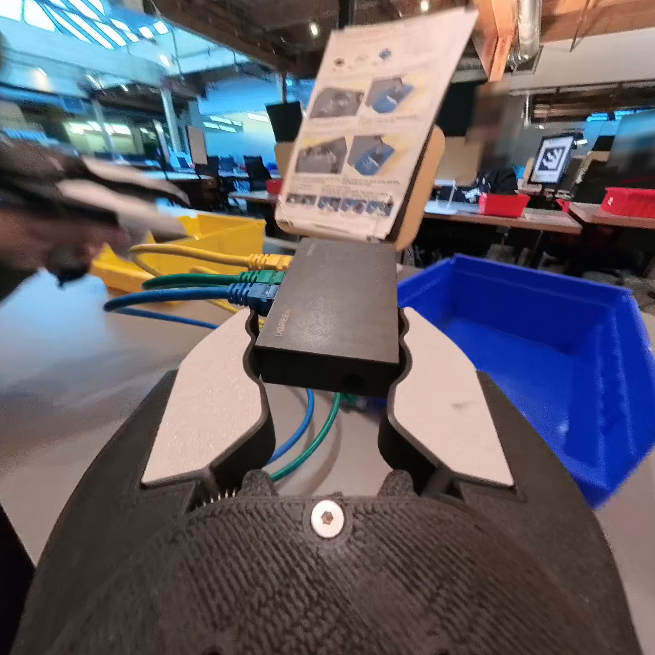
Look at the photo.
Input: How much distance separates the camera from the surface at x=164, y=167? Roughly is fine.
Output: 422 cm
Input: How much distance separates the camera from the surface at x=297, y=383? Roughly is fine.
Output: 11 cm
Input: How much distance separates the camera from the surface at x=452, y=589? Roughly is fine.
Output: 4 cm
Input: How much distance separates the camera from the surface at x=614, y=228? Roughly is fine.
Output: 134 cm
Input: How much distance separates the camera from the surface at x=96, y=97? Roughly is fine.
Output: 494 cm
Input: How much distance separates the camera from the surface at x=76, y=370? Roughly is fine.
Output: 32 cm
